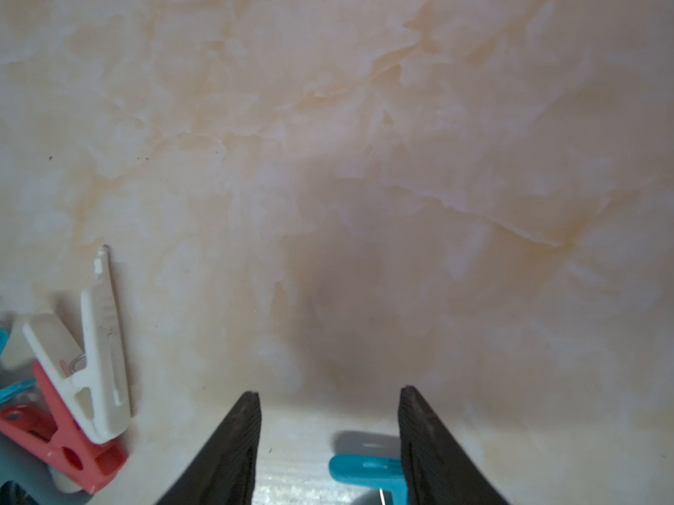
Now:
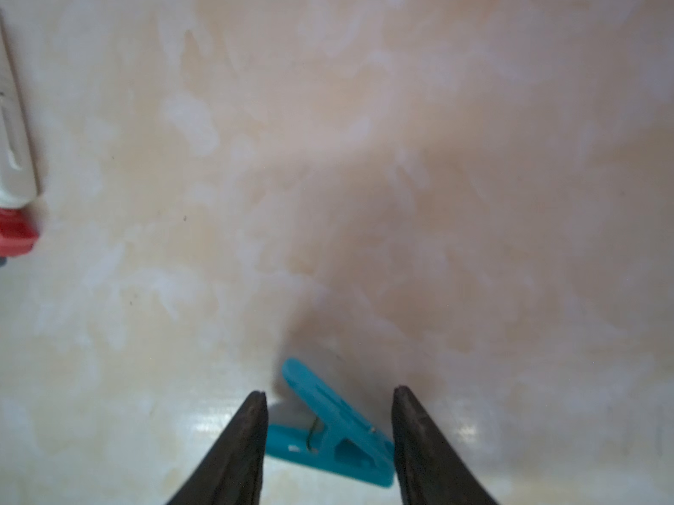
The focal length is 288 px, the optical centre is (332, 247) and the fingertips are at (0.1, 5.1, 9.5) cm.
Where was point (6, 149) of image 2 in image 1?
[112, 389]
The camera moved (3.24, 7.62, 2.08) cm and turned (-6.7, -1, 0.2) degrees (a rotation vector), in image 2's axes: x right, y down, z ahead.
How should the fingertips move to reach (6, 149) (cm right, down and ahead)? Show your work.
Match in image 1: (112, 389)
Lens distortion: small, but non-square pixels can throw off triangulation
Estimated depth ≈ 10.9 cm
Right of the camera ≈ -12.4 cm
Down from the camera ≈ -3.5 cm
From the fingertips = (right, down, depth) - fingertips = (-12.4, -3.5, 10.9) - (0.1, 5.1, 9.5) = (-12.5, -8.6, 1.4) cm
Between the fingers? no
